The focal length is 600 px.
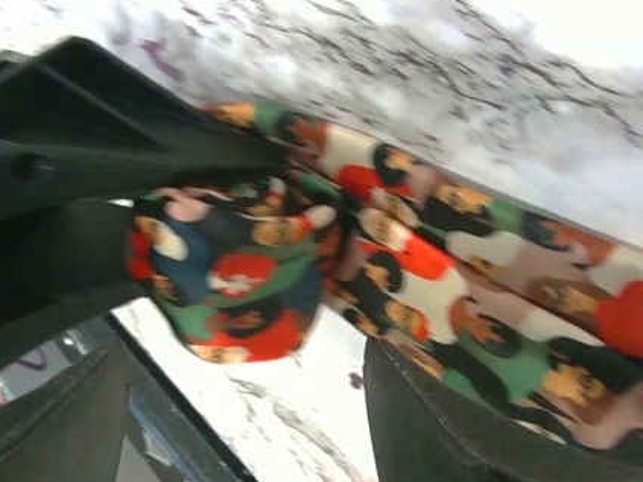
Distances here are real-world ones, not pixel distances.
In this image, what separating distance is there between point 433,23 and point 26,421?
0.124 m

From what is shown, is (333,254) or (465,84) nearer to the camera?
(465,84)

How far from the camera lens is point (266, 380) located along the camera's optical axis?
0.914ft

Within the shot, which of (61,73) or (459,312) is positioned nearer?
(459,312)

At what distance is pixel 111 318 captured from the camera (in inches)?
16.16

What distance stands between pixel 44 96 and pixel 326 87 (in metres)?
0.085

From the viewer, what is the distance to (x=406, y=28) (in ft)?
0.505

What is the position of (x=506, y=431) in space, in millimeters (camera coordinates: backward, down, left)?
(-87, 27, -27)

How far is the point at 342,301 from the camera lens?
203 mm

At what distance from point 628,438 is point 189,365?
24.8 centimetres

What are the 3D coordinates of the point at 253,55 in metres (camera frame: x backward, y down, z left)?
(-0.197, -0.060, 0.023)

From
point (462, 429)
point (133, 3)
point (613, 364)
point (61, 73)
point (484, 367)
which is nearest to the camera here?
point (462, 429)

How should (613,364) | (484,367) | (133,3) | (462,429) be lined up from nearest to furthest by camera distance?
(462,429)
(613,364)
(484,367)
(133,3)

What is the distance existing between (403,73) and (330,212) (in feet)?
0.144

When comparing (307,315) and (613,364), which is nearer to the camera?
(613,364)

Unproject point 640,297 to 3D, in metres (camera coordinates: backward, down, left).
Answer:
(-0.131, 0.012, -0.067)

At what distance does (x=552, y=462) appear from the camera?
72mm

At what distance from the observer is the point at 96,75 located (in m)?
0.192

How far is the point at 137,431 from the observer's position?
1.504 ft

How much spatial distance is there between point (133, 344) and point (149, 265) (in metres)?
0.242

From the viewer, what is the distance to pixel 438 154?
16.2 cm

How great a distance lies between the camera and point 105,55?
0.190 meters
